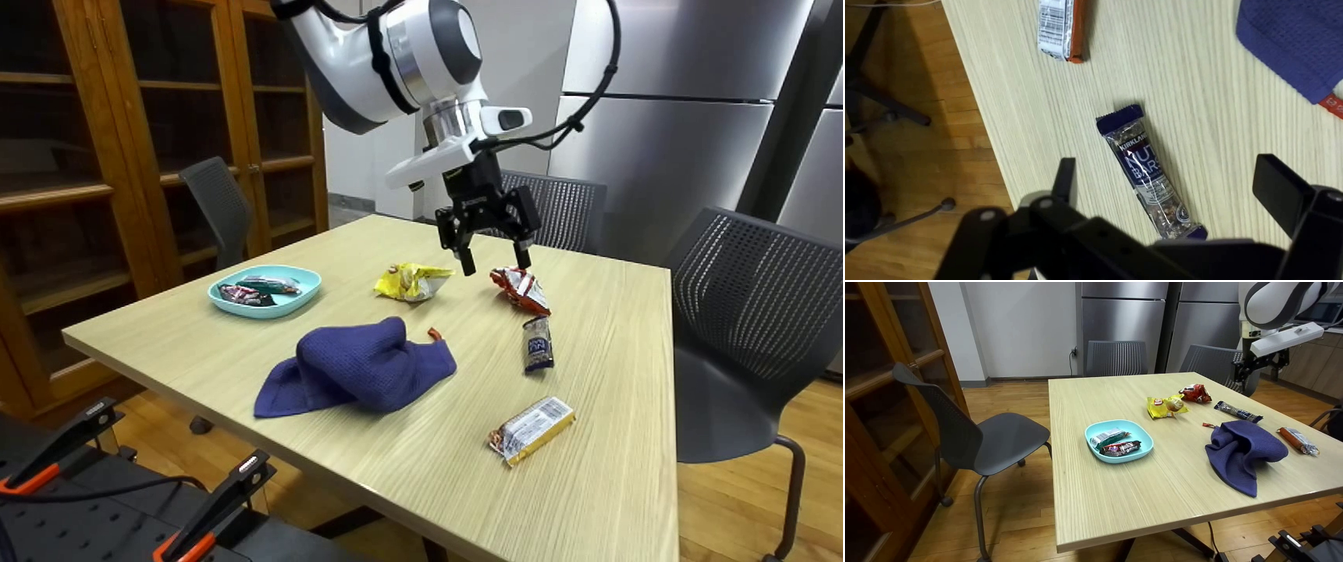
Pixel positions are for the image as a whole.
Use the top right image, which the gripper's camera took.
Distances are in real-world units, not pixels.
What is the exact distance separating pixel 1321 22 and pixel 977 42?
0.328 metres

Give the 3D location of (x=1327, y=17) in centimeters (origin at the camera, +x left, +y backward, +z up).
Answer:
(-16.6, -23.0, 8.7)

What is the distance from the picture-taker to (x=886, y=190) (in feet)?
6.012

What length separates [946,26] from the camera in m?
1.262

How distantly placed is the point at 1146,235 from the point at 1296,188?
0.265 metres

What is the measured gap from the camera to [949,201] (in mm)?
1608

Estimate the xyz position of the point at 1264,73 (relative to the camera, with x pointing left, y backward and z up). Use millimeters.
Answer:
(-140, -267, 55)

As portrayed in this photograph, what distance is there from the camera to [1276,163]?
14.1cm

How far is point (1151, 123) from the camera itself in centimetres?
32.3

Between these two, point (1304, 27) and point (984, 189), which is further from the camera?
point (984, 189)

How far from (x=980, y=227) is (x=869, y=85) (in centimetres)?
181.6

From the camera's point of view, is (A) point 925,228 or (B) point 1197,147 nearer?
(B) point 1197,147

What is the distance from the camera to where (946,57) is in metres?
1.316

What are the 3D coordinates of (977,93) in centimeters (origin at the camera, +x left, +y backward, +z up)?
(13.9, -40.2, 5.6)

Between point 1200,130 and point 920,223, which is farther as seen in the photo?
point 920,223

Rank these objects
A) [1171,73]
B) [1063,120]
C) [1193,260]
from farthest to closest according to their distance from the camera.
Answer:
[1063,120] → [1171,73] → [1193,260]

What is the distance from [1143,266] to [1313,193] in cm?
8.3

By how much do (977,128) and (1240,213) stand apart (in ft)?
4.032

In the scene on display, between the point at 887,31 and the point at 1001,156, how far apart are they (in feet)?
4.384

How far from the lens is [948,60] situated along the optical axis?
51.74 inches

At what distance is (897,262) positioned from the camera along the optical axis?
2060 mm

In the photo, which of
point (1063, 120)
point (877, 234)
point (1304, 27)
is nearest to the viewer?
point (1304, 27)

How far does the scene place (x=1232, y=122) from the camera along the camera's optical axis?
0.954 feet
